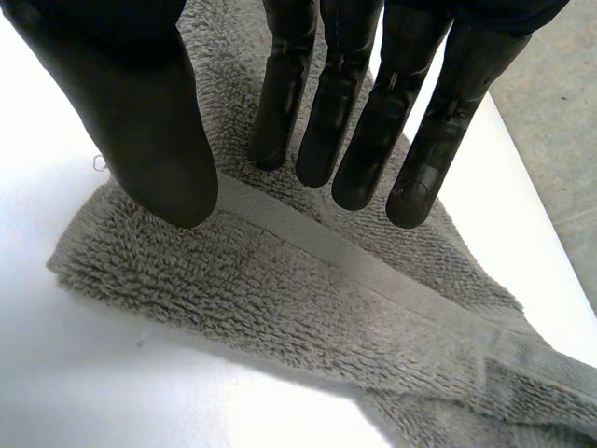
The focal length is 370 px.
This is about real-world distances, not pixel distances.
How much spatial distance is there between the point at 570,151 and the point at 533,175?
0.213 feet

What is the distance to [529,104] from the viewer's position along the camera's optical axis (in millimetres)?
696

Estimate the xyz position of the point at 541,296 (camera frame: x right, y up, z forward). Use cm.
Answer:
(29.0, -8.9, 42.9)

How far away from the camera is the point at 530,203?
571 mm

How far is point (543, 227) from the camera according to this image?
0.57 metres

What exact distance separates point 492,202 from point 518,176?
0.606 feet

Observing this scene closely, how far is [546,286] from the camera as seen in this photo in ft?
1.50

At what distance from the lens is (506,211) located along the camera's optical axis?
1.580 feet

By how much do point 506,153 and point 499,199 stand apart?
0.607 feet

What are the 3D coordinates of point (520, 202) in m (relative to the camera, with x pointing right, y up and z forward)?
(0.337, 0.028, 0.544)

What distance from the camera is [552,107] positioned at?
0.66 metres

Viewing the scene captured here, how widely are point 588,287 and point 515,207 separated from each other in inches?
7.30

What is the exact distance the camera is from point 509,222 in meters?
0.47

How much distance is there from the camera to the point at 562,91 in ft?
2.15

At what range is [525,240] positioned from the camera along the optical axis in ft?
1.57

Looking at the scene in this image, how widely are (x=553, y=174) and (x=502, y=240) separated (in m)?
0.31

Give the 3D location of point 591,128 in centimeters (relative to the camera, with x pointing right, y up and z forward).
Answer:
(49.3, 15.4, 60.5)

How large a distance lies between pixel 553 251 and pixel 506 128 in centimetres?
28.7
